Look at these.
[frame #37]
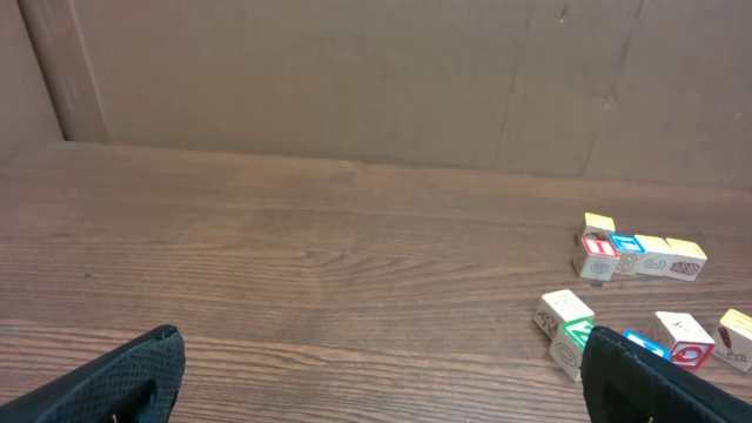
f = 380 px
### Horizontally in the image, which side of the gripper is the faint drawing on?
right

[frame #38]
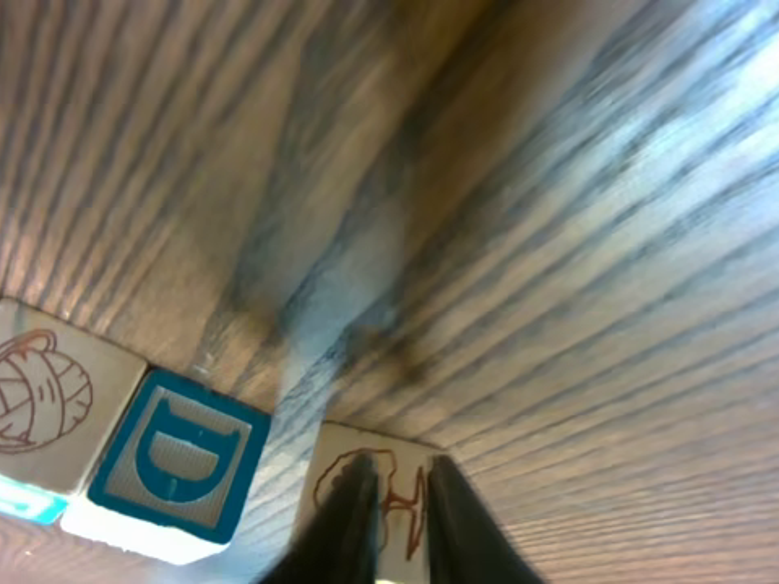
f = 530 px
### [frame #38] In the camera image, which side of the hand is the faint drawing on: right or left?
left

